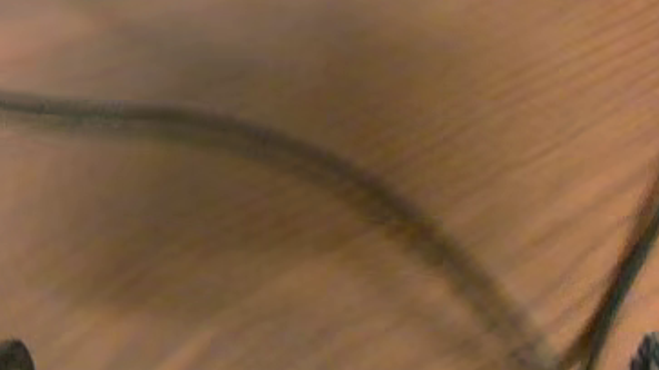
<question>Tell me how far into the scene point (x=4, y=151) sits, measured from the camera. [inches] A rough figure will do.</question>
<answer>Around 8 in.</answer>
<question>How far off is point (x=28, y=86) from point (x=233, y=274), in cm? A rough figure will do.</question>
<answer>That's roughly 10 cm.</answer>
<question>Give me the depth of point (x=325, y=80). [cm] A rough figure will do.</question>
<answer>Roughly 22 cm from the viewpoint.</answer>
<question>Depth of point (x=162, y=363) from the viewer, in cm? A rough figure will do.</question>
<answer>I'd estimate 18 cm.</answer>
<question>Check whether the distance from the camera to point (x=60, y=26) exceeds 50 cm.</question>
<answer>nope</answer>
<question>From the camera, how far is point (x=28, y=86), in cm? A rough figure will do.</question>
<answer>It's roughly 20 cm from the lens.</answer>
